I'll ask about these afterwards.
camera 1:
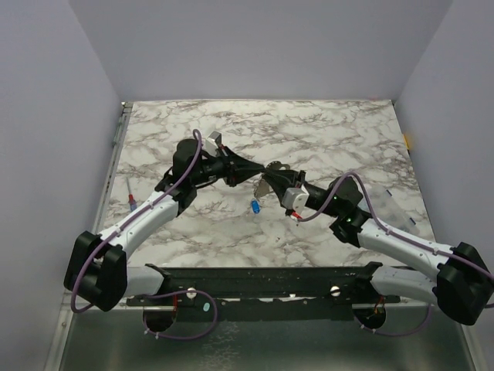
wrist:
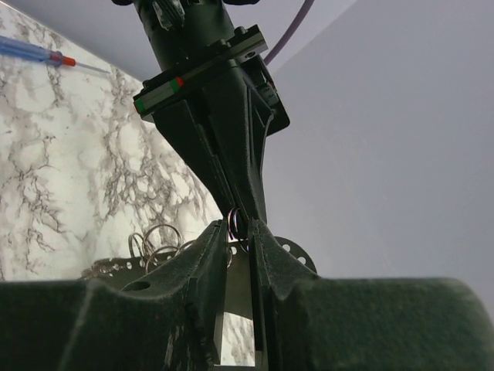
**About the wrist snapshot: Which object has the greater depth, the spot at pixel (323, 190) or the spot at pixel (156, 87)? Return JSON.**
{"estimate": "spot at pixel (323, 190)"}

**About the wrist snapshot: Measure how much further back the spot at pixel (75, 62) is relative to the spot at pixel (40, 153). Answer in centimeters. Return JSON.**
{"estimate_cm": 12.3}

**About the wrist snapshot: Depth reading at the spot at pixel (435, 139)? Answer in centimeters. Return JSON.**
{"estimate_cm": 58.7}

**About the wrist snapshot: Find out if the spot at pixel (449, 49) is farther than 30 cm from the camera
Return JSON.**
{"estimate": true}

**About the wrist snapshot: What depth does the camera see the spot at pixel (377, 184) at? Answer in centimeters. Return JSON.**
{"estimate_cm": 63.8}

